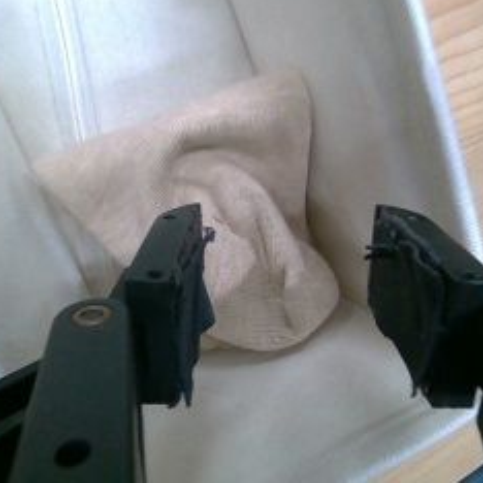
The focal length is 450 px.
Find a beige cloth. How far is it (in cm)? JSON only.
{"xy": [217, 155], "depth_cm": 14.5}
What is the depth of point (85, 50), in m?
0.162
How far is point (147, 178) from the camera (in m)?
0.136
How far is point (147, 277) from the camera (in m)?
0.076
